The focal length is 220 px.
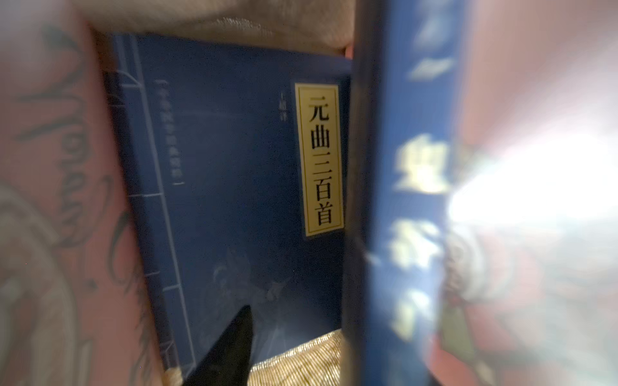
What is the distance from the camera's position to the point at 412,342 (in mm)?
56

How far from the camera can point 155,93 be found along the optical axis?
4.38 inches

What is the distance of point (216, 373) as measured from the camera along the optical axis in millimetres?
61

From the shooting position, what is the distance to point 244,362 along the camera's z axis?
0.272 ft

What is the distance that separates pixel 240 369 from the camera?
0.258 ft

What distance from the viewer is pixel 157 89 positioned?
11.1cm

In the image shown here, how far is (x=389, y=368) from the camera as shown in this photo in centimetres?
5.6

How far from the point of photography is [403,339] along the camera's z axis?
55 millimetres
